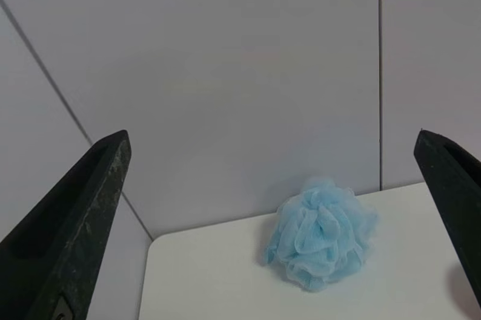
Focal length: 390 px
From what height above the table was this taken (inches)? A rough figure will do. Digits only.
20
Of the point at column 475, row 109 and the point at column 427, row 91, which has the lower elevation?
point at column 475, row 109
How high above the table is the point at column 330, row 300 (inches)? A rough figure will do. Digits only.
0
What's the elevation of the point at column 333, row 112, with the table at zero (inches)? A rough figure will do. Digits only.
7
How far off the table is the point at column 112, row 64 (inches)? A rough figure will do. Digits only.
13
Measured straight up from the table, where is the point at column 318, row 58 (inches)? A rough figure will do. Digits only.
11
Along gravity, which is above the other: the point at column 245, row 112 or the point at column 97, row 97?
point at column 97, row 97
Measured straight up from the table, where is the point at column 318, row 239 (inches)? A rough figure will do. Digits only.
4
